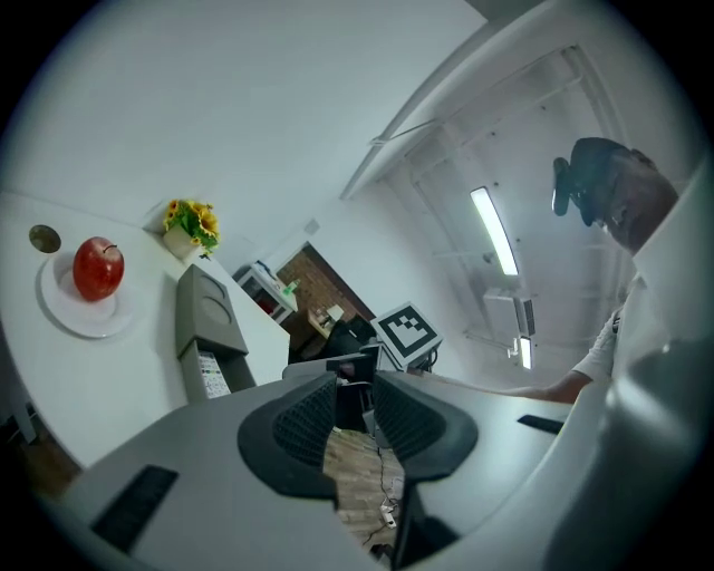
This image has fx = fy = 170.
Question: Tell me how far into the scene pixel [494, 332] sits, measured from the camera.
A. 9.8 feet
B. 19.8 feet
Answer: A

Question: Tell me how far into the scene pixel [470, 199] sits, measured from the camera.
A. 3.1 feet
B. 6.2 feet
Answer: B

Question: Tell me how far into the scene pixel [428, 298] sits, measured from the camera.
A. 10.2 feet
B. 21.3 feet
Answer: A

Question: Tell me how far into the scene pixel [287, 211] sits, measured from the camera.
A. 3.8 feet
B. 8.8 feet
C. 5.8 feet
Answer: A

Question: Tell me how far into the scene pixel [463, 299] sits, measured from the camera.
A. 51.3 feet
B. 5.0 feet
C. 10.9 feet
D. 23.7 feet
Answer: C

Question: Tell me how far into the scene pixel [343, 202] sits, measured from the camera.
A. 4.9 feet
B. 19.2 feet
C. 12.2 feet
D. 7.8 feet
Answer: D

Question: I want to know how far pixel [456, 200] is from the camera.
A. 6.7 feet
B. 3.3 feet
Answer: A

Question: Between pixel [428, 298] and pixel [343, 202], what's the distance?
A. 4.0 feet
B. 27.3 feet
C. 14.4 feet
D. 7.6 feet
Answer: D

